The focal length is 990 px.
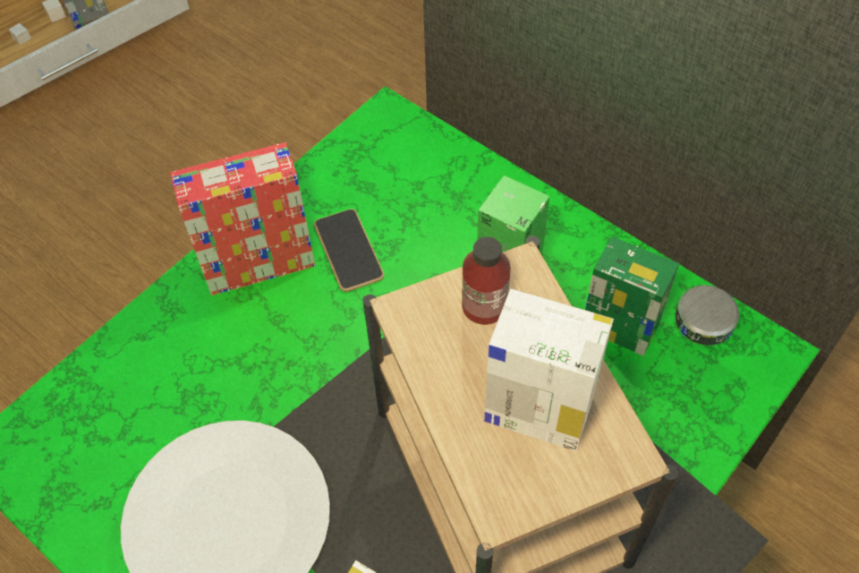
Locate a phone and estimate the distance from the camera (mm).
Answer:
(349, 250), 1503 mm

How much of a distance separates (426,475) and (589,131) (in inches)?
25.55

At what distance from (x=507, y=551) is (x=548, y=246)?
21.76 inches

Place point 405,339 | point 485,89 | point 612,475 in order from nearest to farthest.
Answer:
point 612,475, point 405,339, point 485,89

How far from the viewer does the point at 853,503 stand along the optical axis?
1.932m

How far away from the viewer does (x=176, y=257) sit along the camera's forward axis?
2289 mm

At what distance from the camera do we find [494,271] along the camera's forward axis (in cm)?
102.9

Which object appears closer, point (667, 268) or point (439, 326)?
point (439, 326)

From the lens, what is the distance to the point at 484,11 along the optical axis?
158.5 cm

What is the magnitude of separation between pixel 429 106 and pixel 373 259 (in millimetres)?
496

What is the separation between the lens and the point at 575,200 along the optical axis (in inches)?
69.48

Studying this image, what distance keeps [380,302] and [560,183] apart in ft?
2.402

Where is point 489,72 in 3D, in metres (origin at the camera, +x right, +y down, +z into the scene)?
(0.101, -0.363, 1.686)

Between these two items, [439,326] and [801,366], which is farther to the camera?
[801,366]

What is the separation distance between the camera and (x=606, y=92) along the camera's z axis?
1.522m

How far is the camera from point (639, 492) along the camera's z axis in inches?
50.70

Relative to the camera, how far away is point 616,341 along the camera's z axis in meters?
1.406

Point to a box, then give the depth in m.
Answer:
(244,218), 1.355 m

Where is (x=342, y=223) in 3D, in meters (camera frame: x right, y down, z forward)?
(-0.135, -0.098, 1.532)
